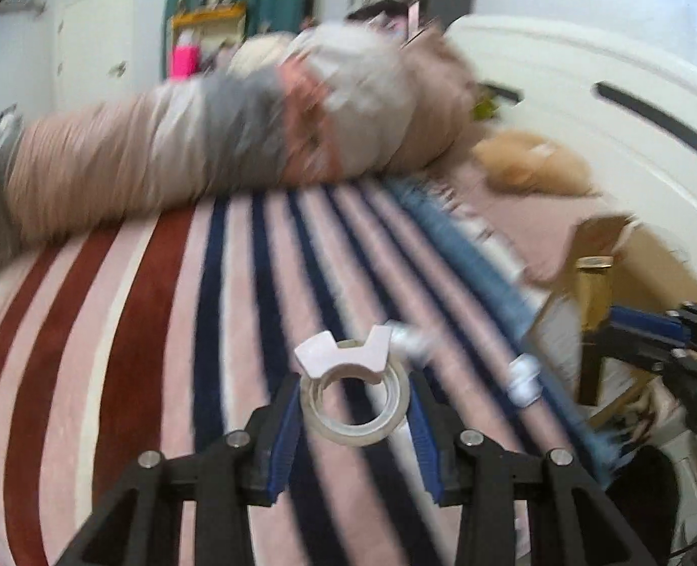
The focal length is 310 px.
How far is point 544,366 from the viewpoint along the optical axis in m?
0.304

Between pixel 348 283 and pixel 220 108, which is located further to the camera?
pixel 220 108

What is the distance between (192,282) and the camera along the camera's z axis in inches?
14.52

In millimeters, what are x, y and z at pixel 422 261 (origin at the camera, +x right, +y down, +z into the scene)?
(108, -31, 443)

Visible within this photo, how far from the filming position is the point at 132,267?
378 millimetres

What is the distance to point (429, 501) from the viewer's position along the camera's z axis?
0.637ft

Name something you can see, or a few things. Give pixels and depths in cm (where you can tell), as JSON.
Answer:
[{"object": "striped blanket", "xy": [129, 337], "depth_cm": 28.5}, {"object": "cardboard box", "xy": [648, 256]}, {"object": "gold box", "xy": [594, 292]}, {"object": "white dispenser clip", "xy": [343, 355], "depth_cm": 11.4}]

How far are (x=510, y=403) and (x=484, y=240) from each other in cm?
31.9

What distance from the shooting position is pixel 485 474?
0.206ft

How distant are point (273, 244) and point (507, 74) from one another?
1.066 meters

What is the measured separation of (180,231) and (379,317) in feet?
1.177

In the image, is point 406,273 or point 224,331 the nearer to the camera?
point 224,331

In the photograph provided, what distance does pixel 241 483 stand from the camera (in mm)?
64

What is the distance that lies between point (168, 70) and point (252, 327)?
9.249 feet

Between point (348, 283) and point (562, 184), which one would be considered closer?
point (348, 283)

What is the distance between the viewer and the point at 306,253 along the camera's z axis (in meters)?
0.436

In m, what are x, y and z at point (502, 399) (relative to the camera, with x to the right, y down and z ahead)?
(0.156, 0.117, 0.270)

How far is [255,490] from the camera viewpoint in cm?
6.3
